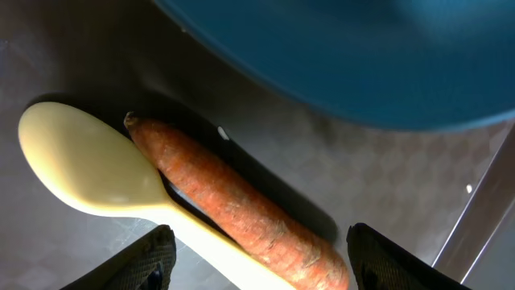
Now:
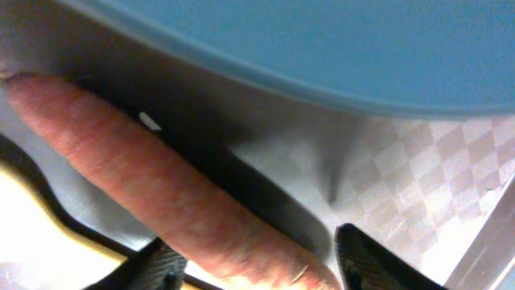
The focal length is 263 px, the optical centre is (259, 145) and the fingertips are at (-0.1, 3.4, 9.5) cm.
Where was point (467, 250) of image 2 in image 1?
[450, 237]
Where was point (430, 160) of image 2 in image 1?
[421, 161]
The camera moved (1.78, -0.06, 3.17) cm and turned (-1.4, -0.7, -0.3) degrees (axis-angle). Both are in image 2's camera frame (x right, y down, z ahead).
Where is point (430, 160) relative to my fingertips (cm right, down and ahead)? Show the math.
Same point in image 1: (421, 161)
Lens distortion: small
With the camera's turn undone = (421, 161) rotated by (1.4, 0.7, 0.3) degrees = (425, 156)
Disparity in x = 425 - 430 = -5 px, too small to triangulate
Estimated depth ≈ 10.7 cm
Right of the camera = (x - centre x) · depth / focal length = (430 - 259) · 10.7 / 263 = 7.0 cm
Down from the camera = (y - centre y) · depth / focal length = (160 - 145) · 10.7 / 263 = 0.6 cm
Offset = (right, down, depth) - fingertips = (7.0, 0.6, 10.7) - (-0.1, 3.4, 9.5) = (7.1, -2.8, 1.2) cm
Would the fingertips close on that exact spot? no
